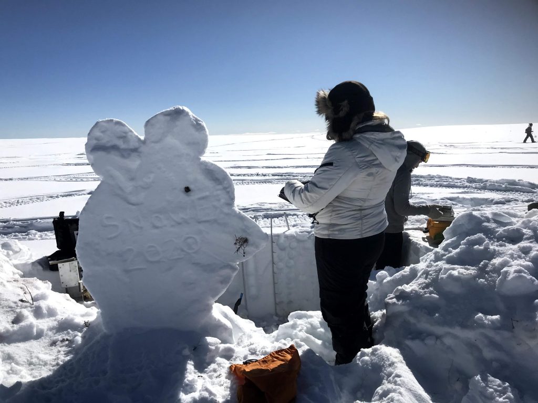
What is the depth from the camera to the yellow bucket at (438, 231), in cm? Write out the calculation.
Edge pixels: (427, 222), (451, 222)
Real size parallel to the image plane ≈ 28.0 cm
Size in the image = 451 − 427 = 24 px
Focal length ≈ 320 px
Distance from the camera = focal length × real size / size in the image = 320 × 28.0 / 24 = 373.3 cm
